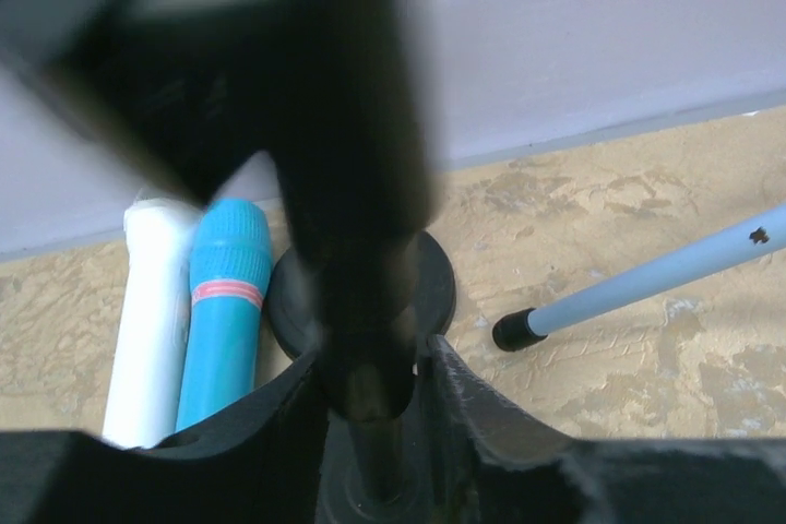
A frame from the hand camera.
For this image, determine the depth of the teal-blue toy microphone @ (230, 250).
257 mm
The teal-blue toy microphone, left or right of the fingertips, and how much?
left: 89 mm
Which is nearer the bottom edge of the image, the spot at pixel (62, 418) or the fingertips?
the spot at pixel (62, 418)
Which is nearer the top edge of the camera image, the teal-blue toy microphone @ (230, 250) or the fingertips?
the teal-blue toy microphone @ (230, 250)
